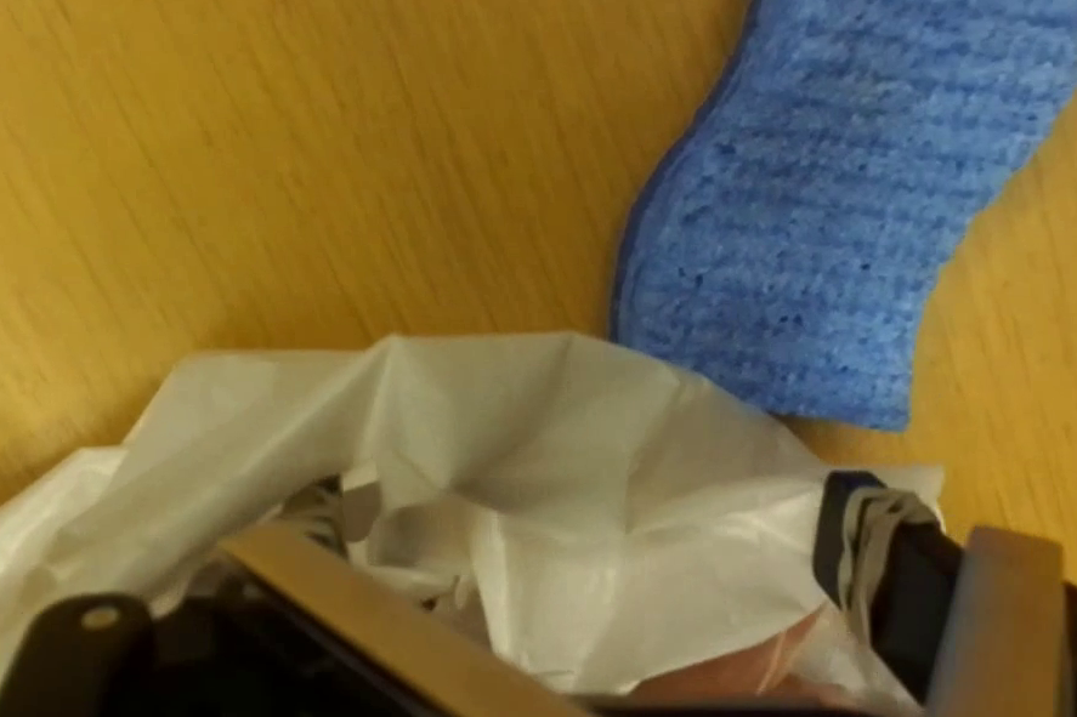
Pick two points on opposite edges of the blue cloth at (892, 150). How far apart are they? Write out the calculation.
True span ~ 6.0 cm
Endpoints: (723, 69), (995, 200)
Span in pixels = sqrt((995 - 723)**2 + (200 - 69)**2) = 302 px
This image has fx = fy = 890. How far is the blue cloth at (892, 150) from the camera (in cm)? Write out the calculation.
Distance from the camera = focal length * true span / span in pixels = 890 * 6.0 / 302 = 17.7 cm
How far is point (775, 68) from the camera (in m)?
0.172
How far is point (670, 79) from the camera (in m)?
0.194
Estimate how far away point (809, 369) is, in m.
0.191
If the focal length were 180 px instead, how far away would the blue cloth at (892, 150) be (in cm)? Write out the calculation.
Distance from the camera = focal length * true span / span in pixels = 180 * 6.0 / 302 = 3.6 cm
